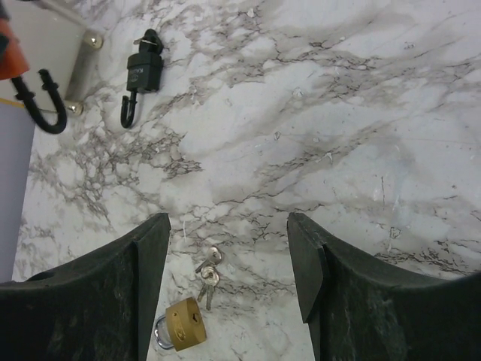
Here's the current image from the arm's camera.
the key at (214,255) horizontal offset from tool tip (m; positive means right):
-0.022
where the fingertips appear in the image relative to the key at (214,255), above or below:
above
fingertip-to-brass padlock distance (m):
0.221
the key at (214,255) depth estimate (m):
0.323
